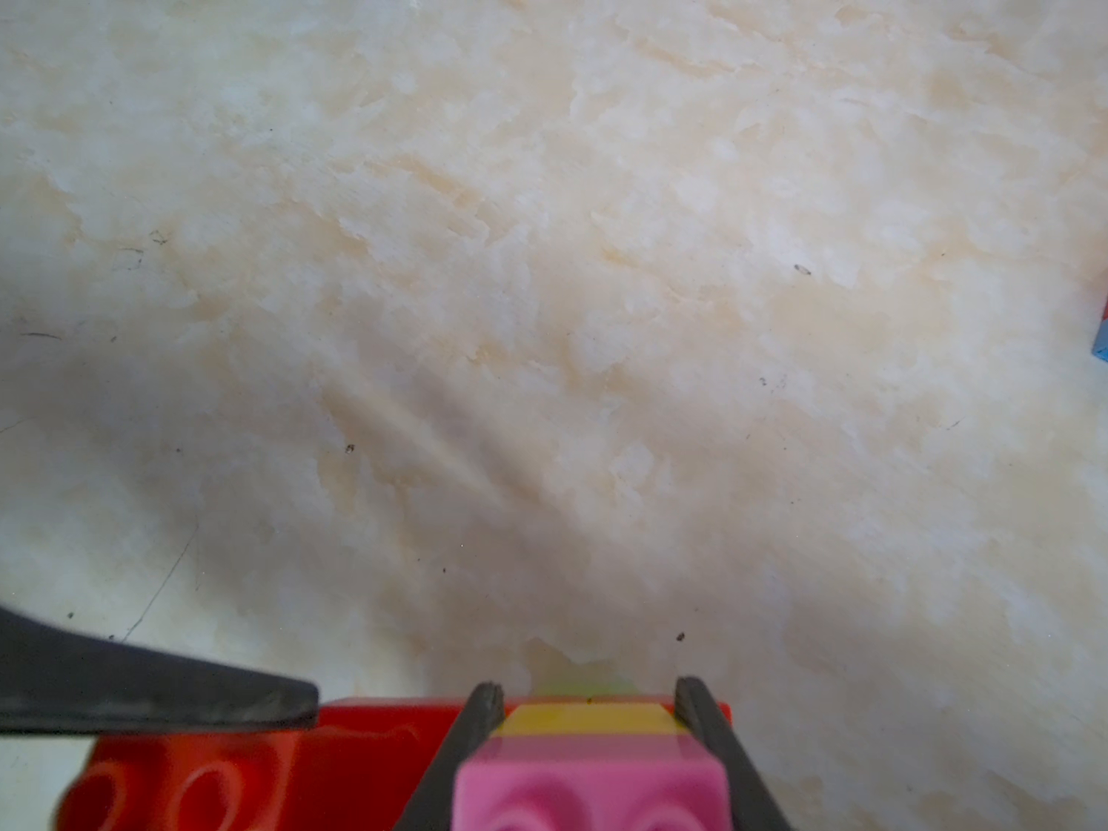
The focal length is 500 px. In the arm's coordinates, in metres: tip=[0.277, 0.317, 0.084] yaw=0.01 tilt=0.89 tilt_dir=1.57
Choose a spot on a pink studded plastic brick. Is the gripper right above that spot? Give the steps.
Pink studded plastic brick: pixel (572, 810)
Going straight down, the gripper lands at: (594, 712)
Error right in the picture ~ -0.002 m
Error up in the picture ~ -0.006 m
Picture right, in the arm's axes = (cos(yaw), sin(yaw)) = (cos(0.01), sin(0.01)) = (1.000, 0.010)
Picture up, in the arm's axes = (-sin(yaw), cos(yaw)) = (-0.010, 1.000)
Move = error right * picture right + error up * picture up = -0.002 * (1.000, 0.010) + (-0.006) * (-0.010, 1.000) = (-0.002, -0.006) m
New position = tip + move = (0.277, 0.317) + (-0.002, -0.006) = (0.275, 0.311) m
Length of the move = sqrt((-0.002)**2 + (-0.006)**2) = 0.006 m
Lined up (within 0.02 m)? 0.006 < 0.02, so yes
